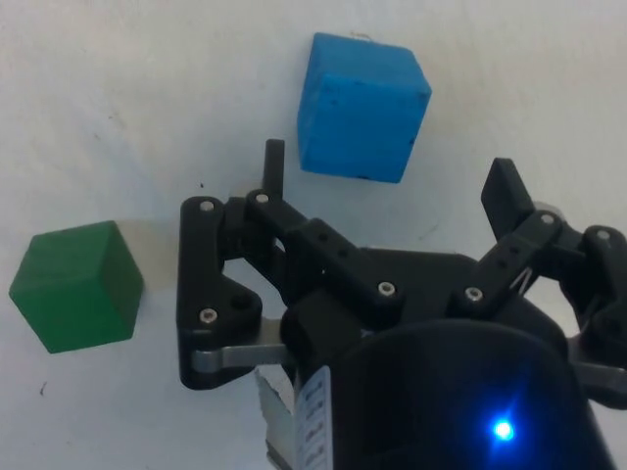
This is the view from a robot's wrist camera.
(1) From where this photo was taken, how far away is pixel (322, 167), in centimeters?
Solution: ~27.9 centimeters.
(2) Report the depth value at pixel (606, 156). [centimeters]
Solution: ~35.1 centimeters.
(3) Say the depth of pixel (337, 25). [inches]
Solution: ~11.3 inches.
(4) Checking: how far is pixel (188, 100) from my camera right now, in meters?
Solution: ~0.305 meters.
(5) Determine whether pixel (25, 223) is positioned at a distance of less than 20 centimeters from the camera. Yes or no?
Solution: No.
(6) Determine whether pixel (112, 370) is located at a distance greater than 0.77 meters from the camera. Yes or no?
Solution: No.
